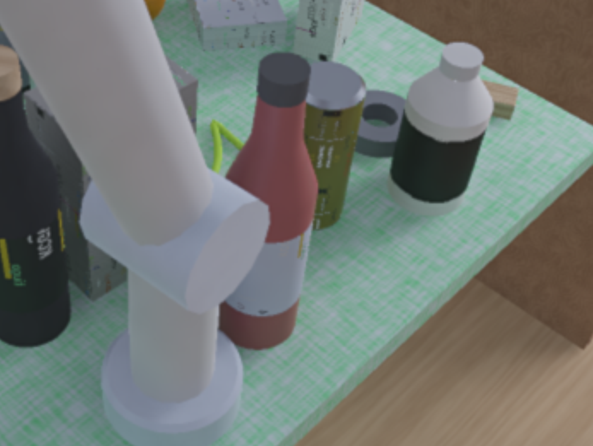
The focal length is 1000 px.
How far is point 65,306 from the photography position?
69.9 centimetres

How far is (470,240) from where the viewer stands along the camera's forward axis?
815mm

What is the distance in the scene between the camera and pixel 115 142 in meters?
0.430

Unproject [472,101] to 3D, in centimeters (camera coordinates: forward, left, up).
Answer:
(75.9, -13.0, 9.0)

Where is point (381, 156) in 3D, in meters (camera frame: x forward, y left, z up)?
(0.870, -0.073, 0.057)

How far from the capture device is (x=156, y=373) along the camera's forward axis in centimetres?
61.8

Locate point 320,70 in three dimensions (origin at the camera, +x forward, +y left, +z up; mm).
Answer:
(730, -17, 110)

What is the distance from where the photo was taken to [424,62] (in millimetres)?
971

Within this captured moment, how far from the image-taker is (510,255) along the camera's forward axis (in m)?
1.564

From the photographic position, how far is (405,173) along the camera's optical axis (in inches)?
31.88

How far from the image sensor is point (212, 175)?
1.779 feet

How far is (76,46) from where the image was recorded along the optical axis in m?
0.371
